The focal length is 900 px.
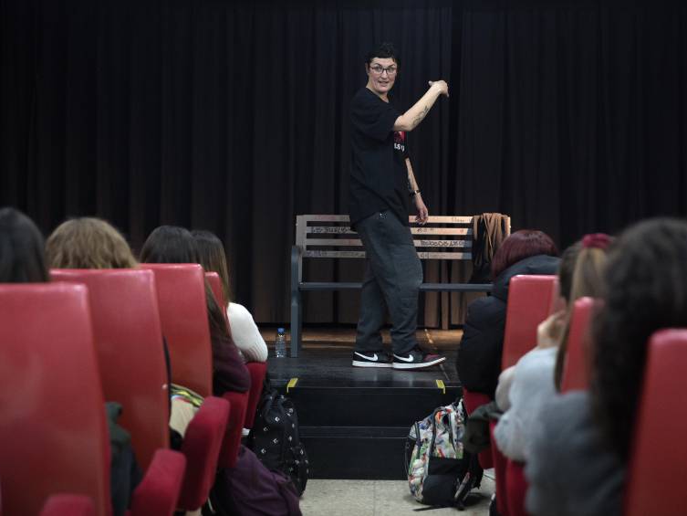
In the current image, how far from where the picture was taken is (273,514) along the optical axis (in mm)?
2707

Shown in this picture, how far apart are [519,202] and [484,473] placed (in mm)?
3418

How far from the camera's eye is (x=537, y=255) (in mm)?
2734

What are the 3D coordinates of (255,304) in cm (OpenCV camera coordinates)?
(-66, 35, 669)

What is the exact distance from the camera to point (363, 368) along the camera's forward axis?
4421mm

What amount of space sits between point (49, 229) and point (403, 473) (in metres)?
4.22

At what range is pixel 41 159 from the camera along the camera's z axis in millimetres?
6736

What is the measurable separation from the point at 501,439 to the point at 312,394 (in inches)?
82.6

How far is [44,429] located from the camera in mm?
1326

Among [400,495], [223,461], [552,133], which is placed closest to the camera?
[223,461]

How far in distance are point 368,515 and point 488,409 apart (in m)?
0.97

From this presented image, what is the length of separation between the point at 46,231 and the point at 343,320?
2.35 meters

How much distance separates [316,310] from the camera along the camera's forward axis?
264 inches

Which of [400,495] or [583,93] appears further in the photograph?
[583,93]

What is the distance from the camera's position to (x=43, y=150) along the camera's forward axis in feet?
22.1

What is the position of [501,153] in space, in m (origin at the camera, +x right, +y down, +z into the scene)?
(1.17, -0.77, 6.64)

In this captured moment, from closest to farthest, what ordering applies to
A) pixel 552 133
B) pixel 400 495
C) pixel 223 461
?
pixel 223 461
pixel 400 495
pixel 552 133

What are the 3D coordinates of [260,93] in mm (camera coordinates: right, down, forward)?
(-613, -1213, 6660)

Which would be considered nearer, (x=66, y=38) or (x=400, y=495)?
(x=400, y=495)

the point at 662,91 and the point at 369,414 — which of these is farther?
the point at 662,91

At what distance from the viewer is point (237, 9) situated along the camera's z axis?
6.67m

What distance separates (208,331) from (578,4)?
5225 millimetres

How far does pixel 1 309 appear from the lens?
1278mm
